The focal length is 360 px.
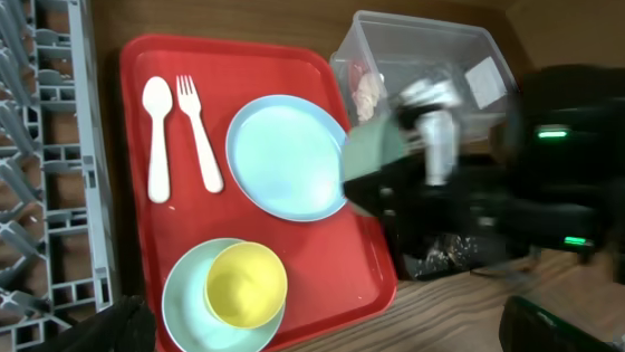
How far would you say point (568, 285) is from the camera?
2.094 feet

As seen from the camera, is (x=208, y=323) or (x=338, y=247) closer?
(x=208, y=323)

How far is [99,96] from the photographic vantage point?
1.412 feet

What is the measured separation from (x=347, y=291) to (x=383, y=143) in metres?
0.216

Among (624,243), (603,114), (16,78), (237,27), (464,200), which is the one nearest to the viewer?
(603,114)

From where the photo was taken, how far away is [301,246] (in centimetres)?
45.6

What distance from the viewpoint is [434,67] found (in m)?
0.723

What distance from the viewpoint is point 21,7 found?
0.414m

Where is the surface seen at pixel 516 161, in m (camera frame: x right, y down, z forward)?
(0.131, -0.009, 0.227)

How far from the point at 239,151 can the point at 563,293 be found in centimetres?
61.9

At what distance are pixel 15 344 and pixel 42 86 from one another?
25.4 cm

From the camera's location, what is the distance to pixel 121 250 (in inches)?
14.80

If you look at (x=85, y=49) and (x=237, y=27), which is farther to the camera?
(x=237, y=27)

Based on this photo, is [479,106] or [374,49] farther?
[479,106]

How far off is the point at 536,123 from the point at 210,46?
43.4cm

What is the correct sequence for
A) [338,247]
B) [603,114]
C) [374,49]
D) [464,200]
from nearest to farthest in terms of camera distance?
[603,114]
[464,200]
[338,247]
[374,49]

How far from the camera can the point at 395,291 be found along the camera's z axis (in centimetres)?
46.9

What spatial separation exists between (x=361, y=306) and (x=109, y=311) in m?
0.411

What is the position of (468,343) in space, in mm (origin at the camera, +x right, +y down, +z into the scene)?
(225, 242, 504)

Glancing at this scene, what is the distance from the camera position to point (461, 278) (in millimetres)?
545

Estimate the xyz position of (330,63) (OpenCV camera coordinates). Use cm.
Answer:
(3.1, -18.3, 59.4)

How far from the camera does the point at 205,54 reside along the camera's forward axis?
0.511 metres
